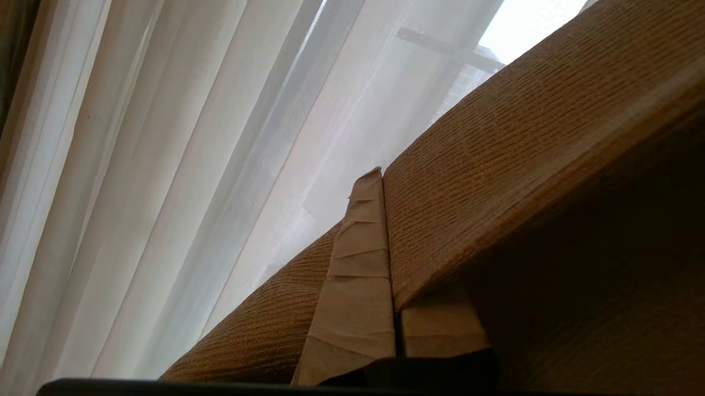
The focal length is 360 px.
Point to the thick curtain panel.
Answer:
[523,138]

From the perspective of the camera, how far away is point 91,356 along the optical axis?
739 mm

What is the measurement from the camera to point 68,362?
2.447 ft
